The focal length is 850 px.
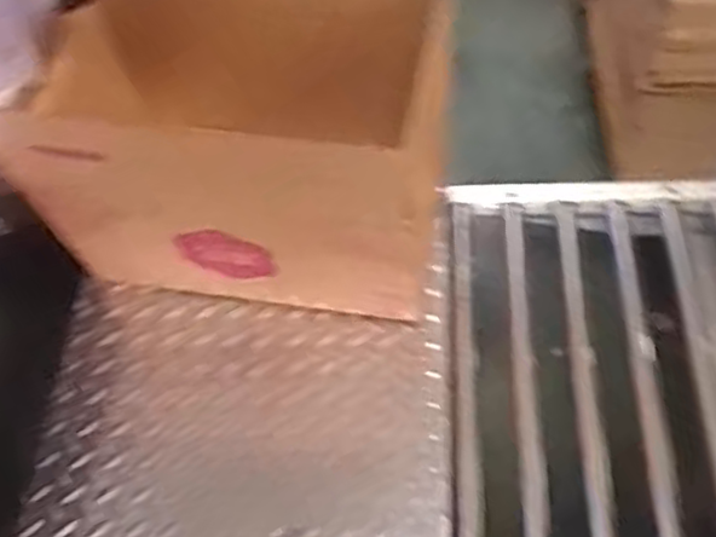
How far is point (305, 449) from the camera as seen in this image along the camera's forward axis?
103.1 centimetres

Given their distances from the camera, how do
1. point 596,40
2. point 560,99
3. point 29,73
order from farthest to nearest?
point 560,99 → point 596,40 → point 29,73

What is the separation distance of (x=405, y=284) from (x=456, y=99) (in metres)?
1.146

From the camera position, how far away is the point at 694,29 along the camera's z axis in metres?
1.290

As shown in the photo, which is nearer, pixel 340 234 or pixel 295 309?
pixel 340 234

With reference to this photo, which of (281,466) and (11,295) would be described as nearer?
(281,466)

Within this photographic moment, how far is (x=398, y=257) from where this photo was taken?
36.64 inches

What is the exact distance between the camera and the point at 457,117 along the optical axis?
2.080 meters

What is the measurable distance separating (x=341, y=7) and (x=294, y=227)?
0.262m

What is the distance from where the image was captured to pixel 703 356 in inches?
44.28

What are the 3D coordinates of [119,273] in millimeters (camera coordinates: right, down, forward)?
(-311, 6, 1126)

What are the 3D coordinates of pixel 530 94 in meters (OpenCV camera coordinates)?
(0.389, -0.391, 1.889)

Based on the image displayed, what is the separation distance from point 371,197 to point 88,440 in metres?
0.497

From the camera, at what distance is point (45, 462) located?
3.405 ft

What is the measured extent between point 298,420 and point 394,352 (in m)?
0.146

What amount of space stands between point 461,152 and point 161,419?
4.062 feet

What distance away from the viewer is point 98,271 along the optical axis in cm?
111.9

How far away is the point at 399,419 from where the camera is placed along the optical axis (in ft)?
3.428

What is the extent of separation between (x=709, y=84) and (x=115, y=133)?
1.006 metres

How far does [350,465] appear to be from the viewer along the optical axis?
1.027m

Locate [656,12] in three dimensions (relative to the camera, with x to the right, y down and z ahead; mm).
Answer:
(464, -398, 1290)

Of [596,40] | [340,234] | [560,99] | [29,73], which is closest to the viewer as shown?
[340,234]

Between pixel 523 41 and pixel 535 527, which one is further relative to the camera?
pixel 523 41
